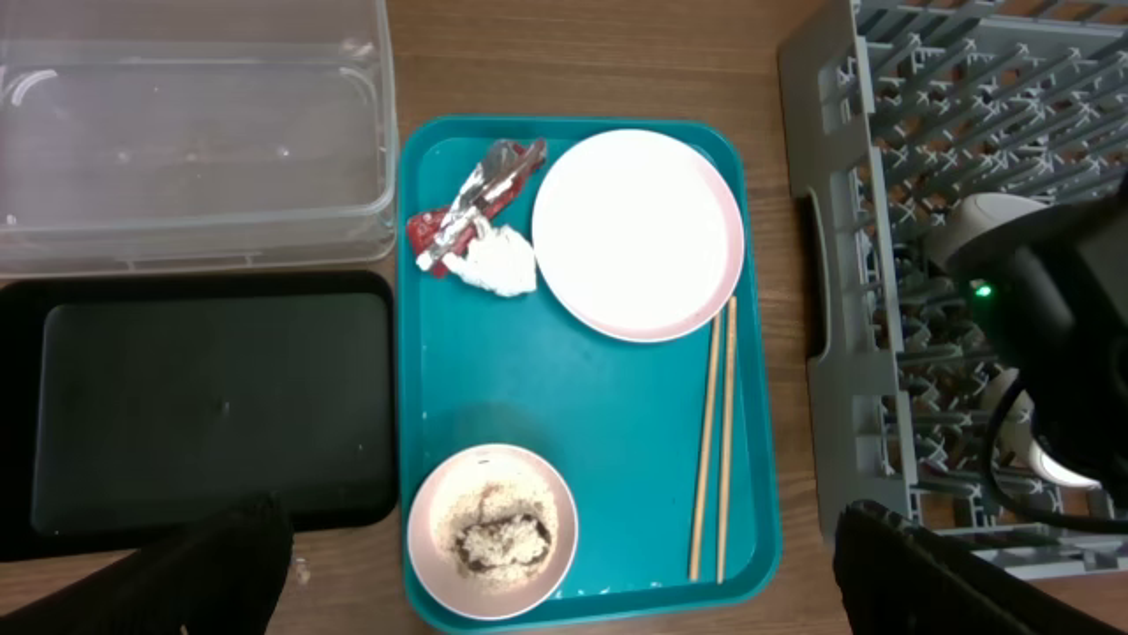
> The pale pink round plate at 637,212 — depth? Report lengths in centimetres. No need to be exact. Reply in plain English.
The pale pink round plate at 637,212 has a depth from the camera of 50 centimetres.
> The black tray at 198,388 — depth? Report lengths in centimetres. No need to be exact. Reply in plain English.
The black tray at 198,388 has a depth from the camera of 43 centimetres.
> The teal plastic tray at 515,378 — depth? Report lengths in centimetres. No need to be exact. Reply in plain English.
The teal plastic tray at 515,378 has a depth from the camera of 47 centimetres.
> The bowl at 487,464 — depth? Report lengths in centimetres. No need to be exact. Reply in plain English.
The bowl at 487,464 has a depth from the camera of 43 centimetres.
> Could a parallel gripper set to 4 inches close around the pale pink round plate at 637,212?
No
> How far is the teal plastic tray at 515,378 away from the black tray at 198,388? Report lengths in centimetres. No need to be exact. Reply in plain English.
A string stretched from the teal plastic tray at 515,378 to the black tray at 198,388 would measure 24 centimetres.
